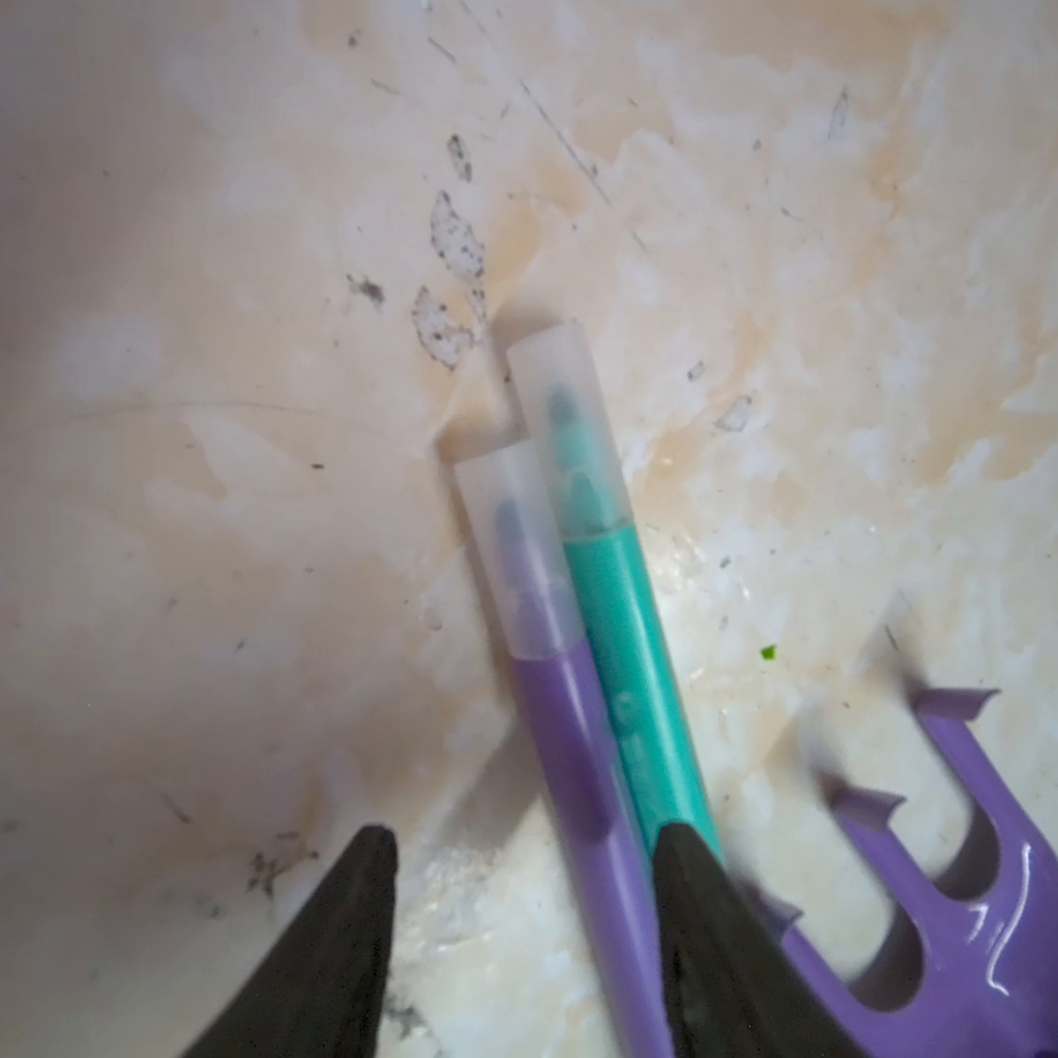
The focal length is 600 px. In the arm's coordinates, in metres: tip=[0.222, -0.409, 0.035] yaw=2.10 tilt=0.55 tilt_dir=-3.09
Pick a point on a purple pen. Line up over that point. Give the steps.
Purple pen: at (568, 733)
Where the gripper would land: (490, 799)
Offset right in the picture ≈ 0.012 m
Offset up in the picture ≈ 0.015 m
Picture right, in the arm's axes = (cos(yaw), sin(yaw)) = (cos(2.10), sin(2.10)) = (-0.505, 0.863)
Picture up, in the arm's axes = (-sin(yaw), cos(yaw)) = (-0.863, -0.505)
Move = offset right · picture right + offset up · picture up = 0.012 · (-0.505, 0.863) + 0.015 · (-0.863, -0.505) = (-0.019, 0.003) m
New position = tip + move = (0.222, -0.409) + (-0.019, 0.003) = (0.203, -0.406) m
Length of the move = √((-0.019)² + 0.003²) = 0.019 m
Lined up before moving (within 0.02 m)? 0.019 < 0.02, so yes
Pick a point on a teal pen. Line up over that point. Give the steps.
Teal pen: at (637, 661)
Where the gripper would land: (490, 799)
Offset right in the picture ≈ 0.025 m
Offset up in the picture ≈ 0.026 m
Picture right, in the arm's axes = (cos(yaw), sin(yaw)) = (cos(2.10), sin(2.10)) = (-0.505, 0.863)
Picture up, in the arm's axes = (-sin(yaw), cos(yaw)) = (-0.863, -0.505)
Move = offset right · picture right + offset up · picture up = 0.025 · (-0.505, 0.863) + 0.026 · (-0.863, -0.505) = (-0.035, 0.008) m
New position = tip + move = (0.222, -0.409) + (-0.035, 0.008) = (0.187, -0.401) m
Length of the move = √((-0.035)² + 0.008²) = 0.036 m
Lined up before moving (within 0.02 m)? 0.036 ≥ 0.02, so no
